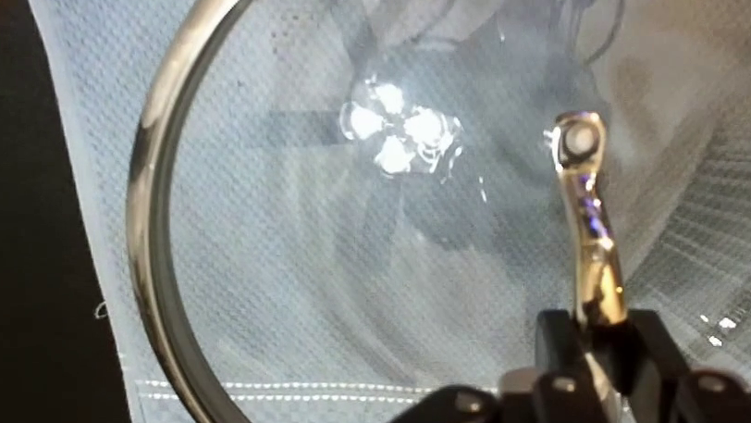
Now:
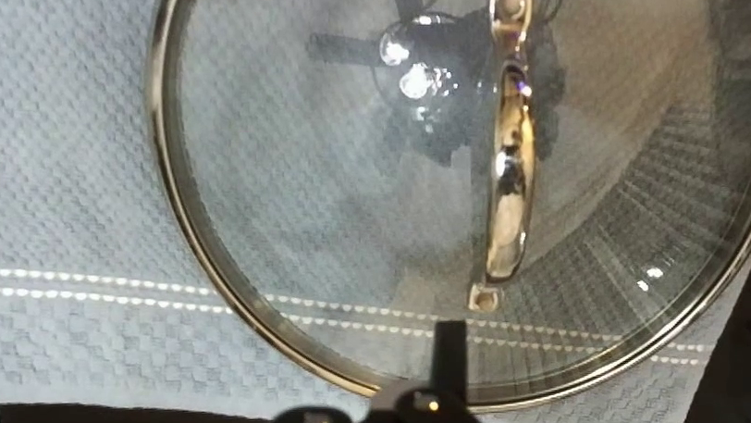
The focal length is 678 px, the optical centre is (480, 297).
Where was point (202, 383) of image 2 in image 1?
out of view
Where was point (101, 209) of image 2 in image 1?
[349, 339]
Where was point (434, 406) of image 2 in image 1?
on the gripper
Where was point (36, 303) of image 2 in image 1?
[307, 404]
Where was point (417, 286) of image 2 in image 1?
hidden
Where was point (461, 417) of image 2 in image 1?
on the gripper
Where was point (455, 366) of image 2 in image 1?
on the gripper
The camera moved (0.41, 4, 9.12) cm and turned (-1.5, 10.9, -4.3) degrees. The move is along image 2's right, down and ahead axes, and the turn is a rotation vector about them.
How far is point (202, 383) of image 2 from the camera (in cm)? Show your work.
Match in image 1: out of view, so can't triangulate
Estimated depth ≈ 30.7 cm
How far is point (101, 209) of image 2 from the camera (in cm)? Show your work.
Match in image 1: (349, 339)
Lens distortion: small
Corrected for the turn = (349, 339) rotated by (1.5, -10.9, 4.3) degrees = (206, 308)
Shift in x = 206 − 101 = 105 px
Pixels from centre = 206 − 480 = -274 px
Depth = (focal length × move right − pixels from centre × move ahead) ÷ shift = (678 × 0.41 − (-274) × 9.12) ÷ 105 = (277.98 − (-2498.88)) ÷ 105 = 2776.86 ÷ 105 = 26.4 cm
